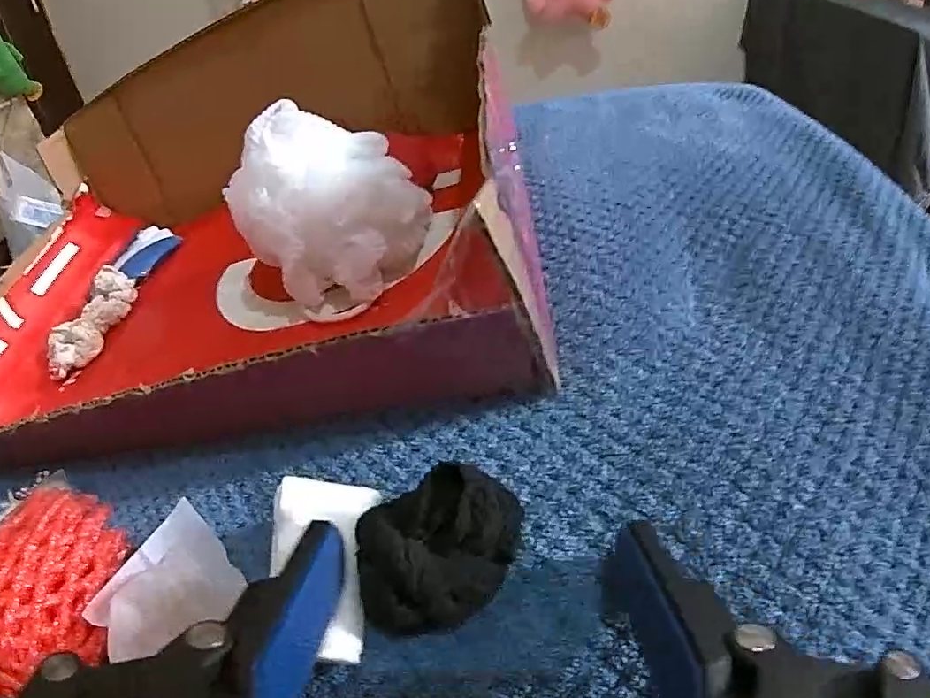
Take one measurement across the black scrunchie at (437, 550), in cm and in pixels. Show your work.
Physical size ≈ 3.0 cm
Opposite edges: (401, 496), (476, 610)
Apparent size = sqrt((476 - 401)^2 + (610 - 496)^2) = 136 px
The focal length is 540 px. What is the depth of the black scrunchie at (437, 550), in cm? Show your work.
Distance from the camera = focal length * physical size / apparent size = 540 * 3.0 / 136 = 11.9 cm
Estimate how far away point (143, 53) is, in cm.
108.0
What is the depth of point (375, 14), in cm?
28.4
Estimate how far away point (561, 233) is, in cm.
22.8
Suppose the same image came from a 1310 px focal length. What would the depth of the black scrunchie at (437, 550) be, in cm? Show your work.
Distance from the camera = focal length * physical size / apparent size = 1310 * 3.0 / 136 = 28.9 cm
